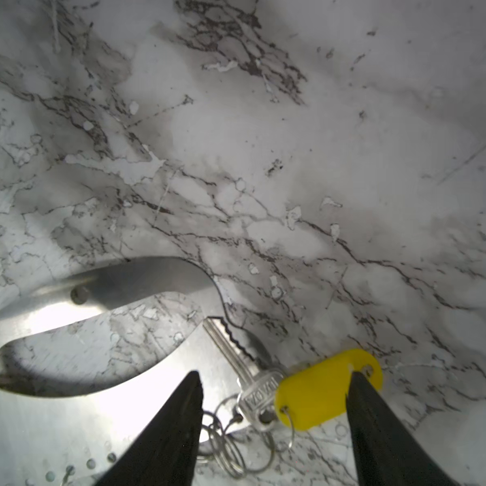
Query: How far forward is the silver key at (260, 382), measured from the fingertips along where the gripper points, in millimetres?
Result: ~21mm
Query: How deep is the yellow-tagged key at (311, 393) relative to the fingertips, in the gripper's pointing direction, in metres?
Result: ~0.013m
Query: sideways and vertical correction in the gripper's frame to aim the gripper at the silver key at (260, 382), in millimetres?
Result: left: 6mm, then down: 25mm
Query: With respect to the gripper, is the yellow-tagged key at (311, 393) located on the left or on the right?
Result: right
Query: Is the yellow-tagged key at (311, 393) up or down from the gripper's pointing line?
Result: down
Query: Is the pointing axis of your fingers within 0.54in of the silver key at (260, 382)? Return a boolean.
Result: false
